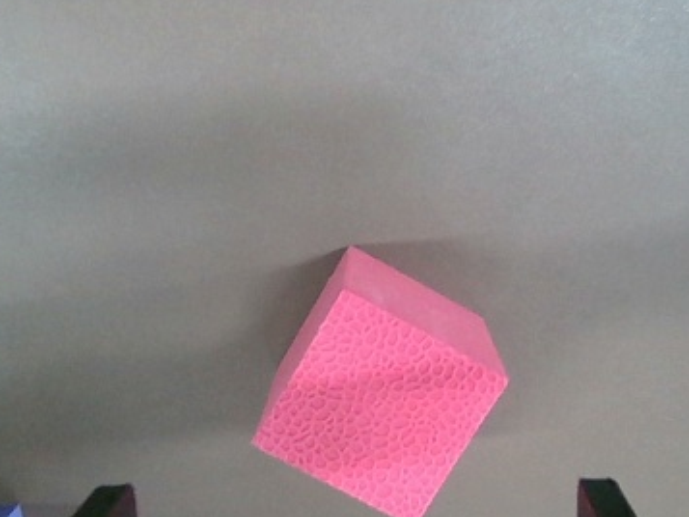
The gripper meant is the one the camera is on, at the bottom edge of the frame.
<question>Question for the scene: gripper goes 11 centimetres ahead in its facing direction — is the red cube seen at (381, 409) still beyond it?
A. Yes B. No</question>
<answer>B.</answer>
